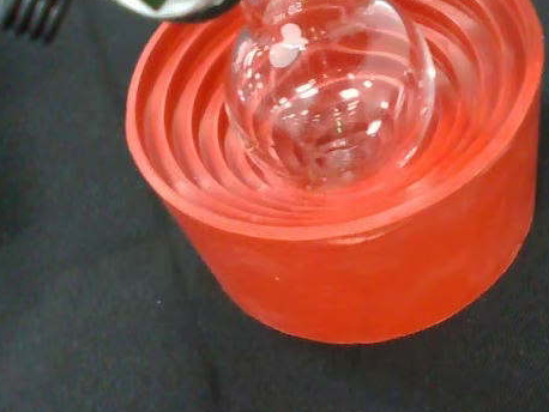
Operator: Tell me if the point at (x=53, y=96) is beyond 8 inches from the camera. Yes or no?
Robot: yes
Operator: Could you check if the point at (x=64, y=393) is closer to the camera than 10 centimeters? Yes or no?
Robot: no
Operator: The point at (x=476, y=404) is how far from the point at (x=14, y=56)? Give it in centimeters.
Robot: About 21.2 centimeters.
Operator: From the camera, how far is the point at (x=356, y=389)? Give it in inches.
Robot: Its depth is about 6.8 inches.
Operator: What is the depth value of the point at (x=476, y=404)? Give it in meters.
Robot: The point at (x=476, y=404) sits about 0.163 meters away.
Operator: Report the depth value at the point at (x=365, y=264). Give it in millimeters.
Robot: About 147 millimeters.
